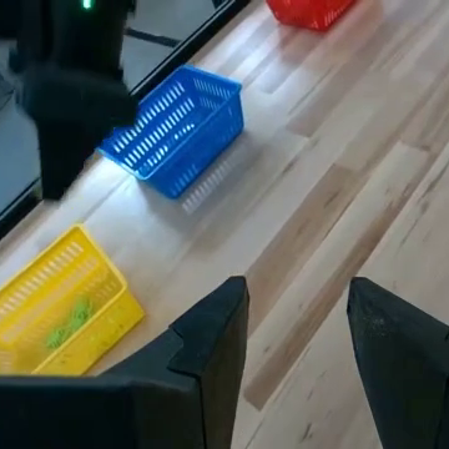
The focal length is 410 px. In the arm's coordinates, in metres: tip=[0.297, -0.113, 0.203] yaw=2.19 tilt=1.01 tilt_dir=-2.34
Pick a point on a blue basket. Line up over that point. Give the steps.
Blue basket: at (142, 149)
Where the gripper would land: (367, 434)
Gap right in the image ≈ -0.225 m
Gap up in the image ≈ 0.326 m
Image right, in the arm's axes = (cos(yaw), sin(yaw)) = (cos(2.19), sin(2.19)) = (-0.580, 0.814)
Image up, in the arm's axes = (-sin(yaw), cos(yaw)) = (-0.814, -0.580)
Move = gap right × image right + gap up × image up = -0.225 × (-0.580, 0.814) + 0.326 × (-0.814, -0.580) = (-0.135, -0.372) m
Goal = tip + move = (0.297, -0.113) + (-0.135, -0.372) = (0.162, -0.485) m
Distance to move = √((-0.135)² + (-0.372)²) = 0.396 m
Lined up to begin with (within 0.02 m)? 0.396 ≥ 0.02, so no
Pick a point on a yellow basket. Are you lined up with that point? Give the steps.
Yellow basket: at (1, 337)
Where the gripper would land: (367, 434)
Gap right in the image ≈ -0.337 m
Gap up in the image ≈ 0.097 m
Image right, in the arm's axes = (cos(yaw), sin(yaw)) = (cos(2.19), sin(2.19)) = (-0.580, 0.814)
Image up, in the arm's axes = (-sin(yaw), cos(yaw)) = (-0.814, -0.580)
Move = gap right × image right + gap up × image up = -0.337 × (-0.580, 0.814) + 0.097 × (-0.814, -0.580) = (0.117, -0.331) m
Goal = tip + move = (0.297, -0.113) + (0.117, -0.331) = (0.414, -0.444) m
Distance to move = √(0.117² + (-0.331)²) = 0.351 m
Lined up (within 0.02 m)? 0.351 ≥ 0.02, so no
